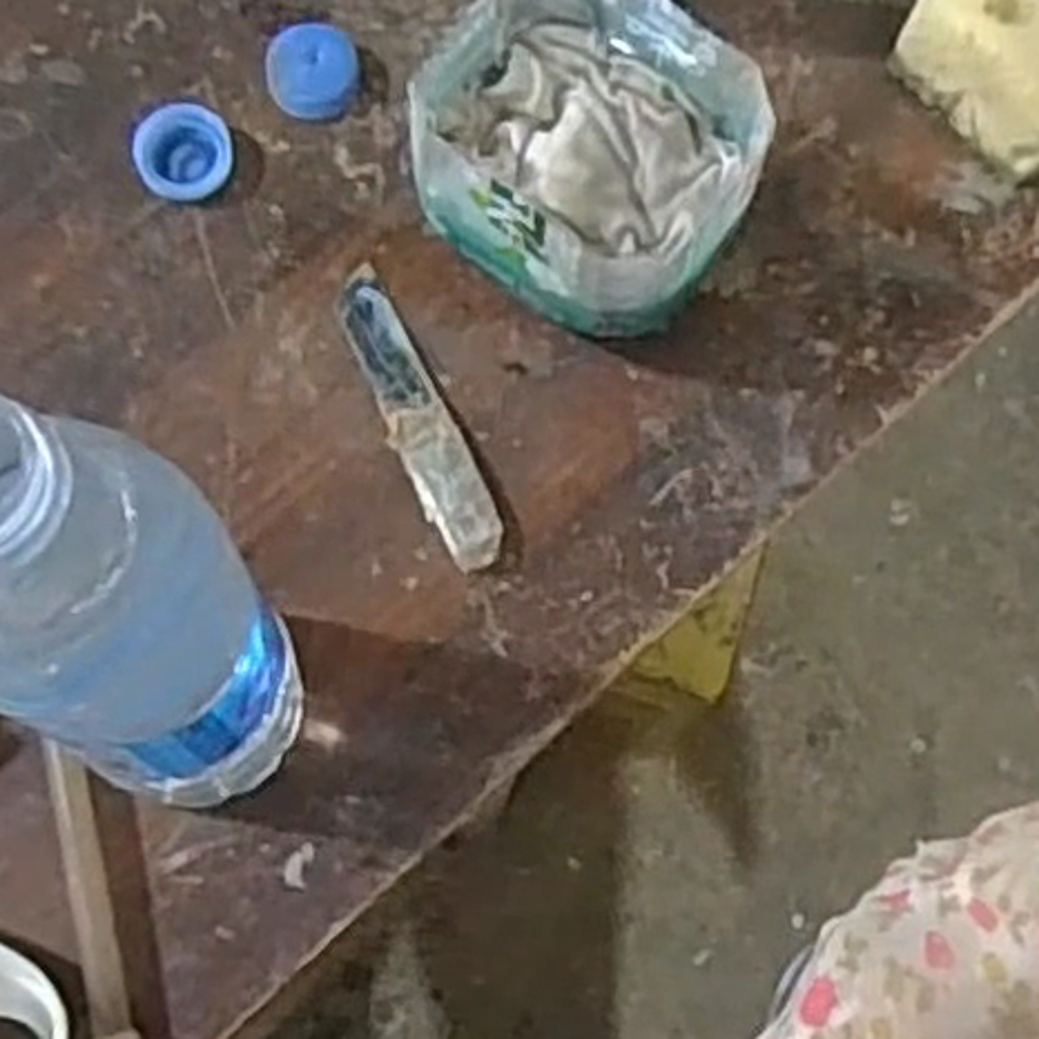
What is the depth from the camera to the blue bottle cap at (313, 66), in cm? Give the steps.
Opposite edges: (313, 20), (313, 124)
Actual size across the line of sight ≈ 3.5 cm
Apparent size = 124 - 20 = 104 px
Focal length ≈ 1480 px
Distance = focal length × actual size / apparent size = 1480 × 3.5 / 104 = 49.8 cm
